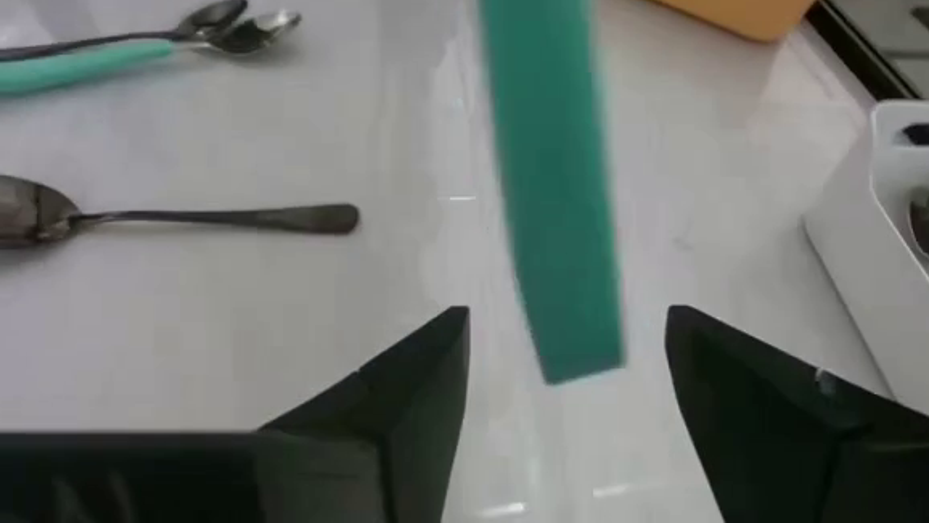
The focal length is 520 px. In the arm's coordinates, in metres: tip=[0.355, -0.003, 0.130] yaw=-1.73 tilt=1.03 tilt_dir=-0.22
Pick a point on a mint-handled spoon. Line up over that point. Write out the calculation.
Mint-handled spoon: at (29, 74)
Where the gripper would land: (510, 484)
Gap right in the picture ~ -0.287 m
Gap up in the picture ~ 0.210 m
Picture right, in the arm's axes = (cos(yaw), sin(yaw)) = (cos(-1.73), sin(-1.73)) = (-0.159, -0.987)
Picture up, in the arm's axes = (-sin(yaw), cos(yaw)) = (0.987, -0.159)
Move = gap right * picture right + gap up * picture up = -0.287 * (-0.159, -0.987) + 0.210 * (0.987, -0.159) = (0.253, 0.250) m
Goal = tip + move = (0.355, -0.003) + (0.253, 0.250) = (0.608, 0.247) m
Distance to move = sqrt(0.253**2 + 0.250**2) = 0.356 m
Lined up to begin with (within 0.02 m)? 0.356 >= 0.02, so no
